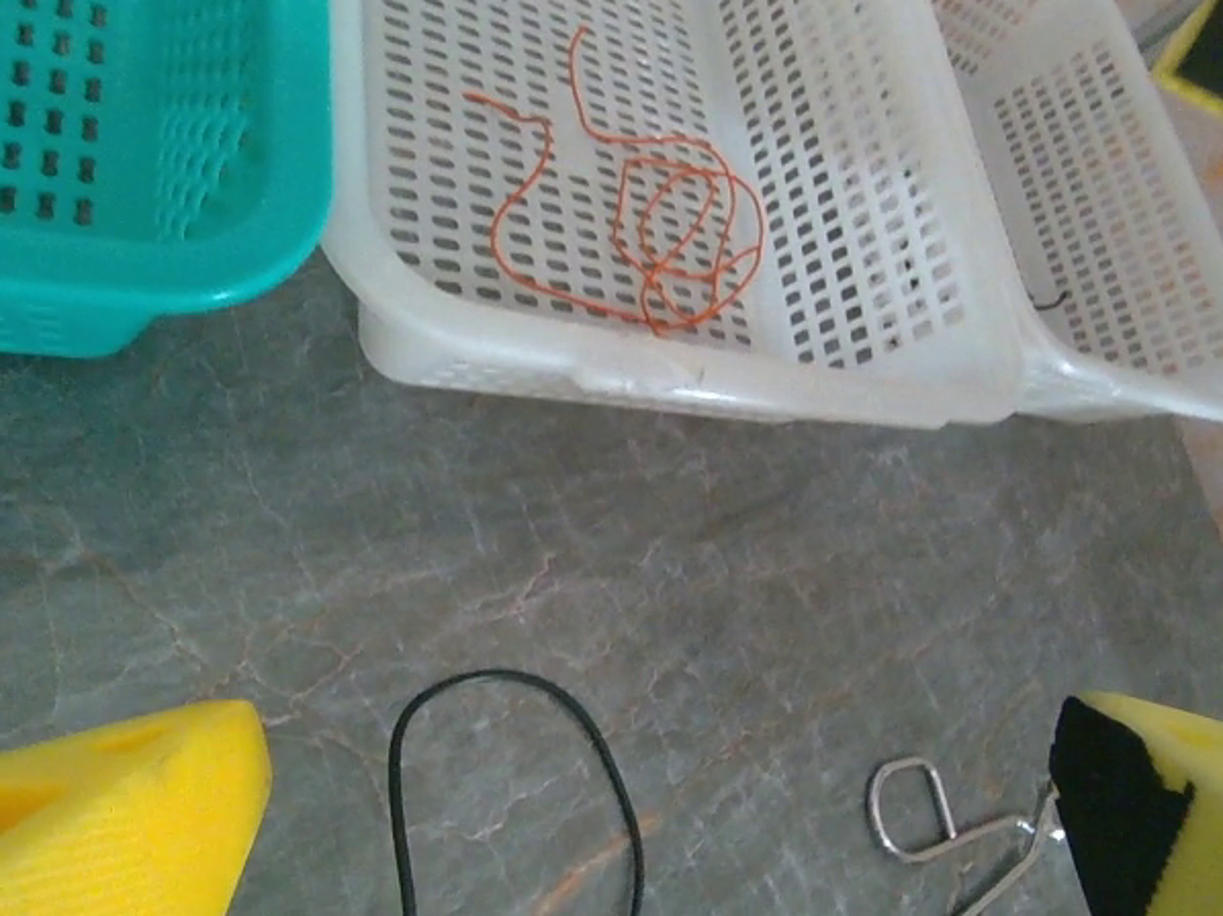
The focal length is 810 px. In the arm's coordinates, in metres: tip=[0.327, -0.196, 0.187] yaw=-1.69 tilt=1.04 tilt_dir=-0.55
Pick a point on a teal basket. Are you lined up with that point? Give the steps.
Teal basket: at (144, 254)
Spot straight below the gripper: (307, 792)
Error right in the image ~ -0.067 m
Error up in the image ~ 0.083 m
Image right, in the arm's axes = (cos(yaw), sin(yaw)) = (cos(-1.69), sin(-1.69)) = (-0.119, -0.993)
Image up, in the arm's axes = (-sin(yaw), cos(yaw)) = (0.993, -0.119)
Move = error right * image right + error up * image up = -0.067 * (-0.119, -0.993) + 0.083 * (0.993, -0.119) = (0.090, 0.057) m
Goal = tip + move = (0.327, -0.196) + (0.090, 0.057) = (0.417, -0.139) m
Length of the move = sqrt(0.090**2 + 0.057**2) = 0.107 m
Lined up (within 0.02 m)? 0.107 >= 0.02, so no
